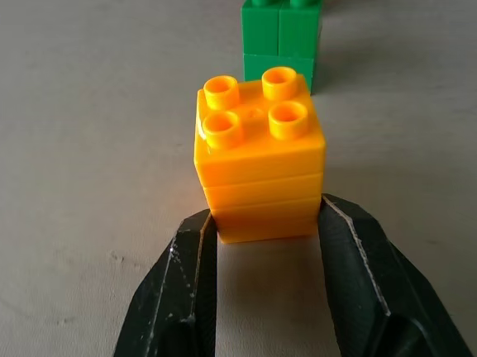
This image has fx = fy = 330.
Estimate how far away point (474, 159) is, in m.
0.12
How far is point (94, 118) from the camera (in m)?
0.15
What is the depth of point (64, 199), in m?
0.12
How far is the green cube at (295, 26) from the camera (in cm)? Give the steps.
Real span ≈ 1.6 cm
Endpoints: (279, 26), (320, 28)
Apparent span = √((320 − 279)² + (28 − 26)²) = 41 px
Depth = focal length × real span ÷ apparent span = 330 × 1.6 ÷ 41 = 12.9 cm
